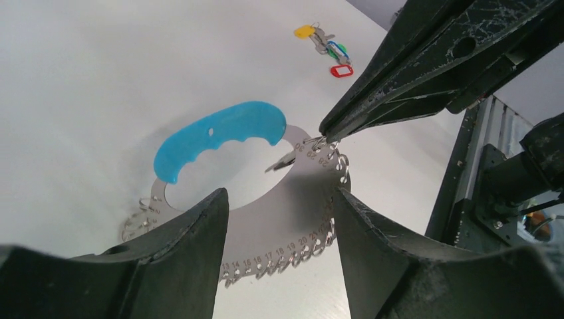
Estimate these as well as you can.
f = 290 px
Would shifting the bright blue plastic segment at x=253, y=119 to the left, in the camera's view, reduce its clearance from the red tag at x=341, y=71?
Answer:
no
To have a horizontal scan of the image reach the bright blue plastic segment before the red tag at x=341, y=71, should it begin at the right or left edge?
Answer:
left
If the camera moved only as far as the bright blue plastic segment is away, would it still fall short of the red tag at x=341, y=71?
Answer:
yes
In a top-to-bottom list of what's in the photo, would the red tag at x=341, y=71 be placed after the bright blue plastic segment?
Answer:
no
